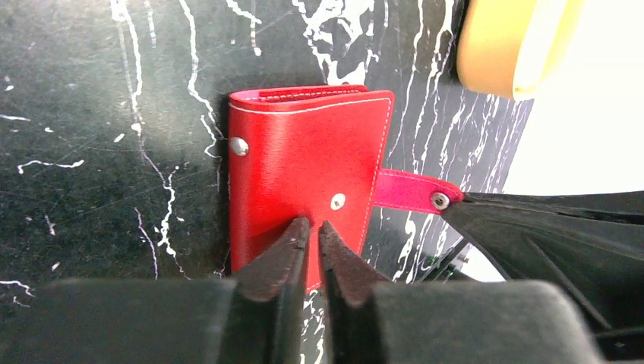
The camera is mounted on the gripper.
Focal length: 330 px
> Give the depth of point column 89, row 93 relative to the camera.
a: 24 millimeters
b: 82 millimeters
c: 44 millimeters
b
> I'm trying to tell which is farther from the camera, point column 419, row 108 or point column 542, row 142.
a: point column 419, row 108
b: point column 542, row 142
b
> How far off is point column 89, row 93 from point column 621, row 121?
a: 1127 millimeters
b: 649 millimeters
b
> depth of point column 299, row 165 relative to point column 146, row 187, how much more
22 millimeters
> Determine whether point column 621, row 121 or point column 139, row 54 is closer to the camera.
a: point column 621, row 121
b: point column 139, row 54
b
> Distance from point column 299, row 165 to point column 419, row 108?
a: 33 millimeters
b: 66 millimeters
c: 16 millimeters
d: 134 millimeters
d
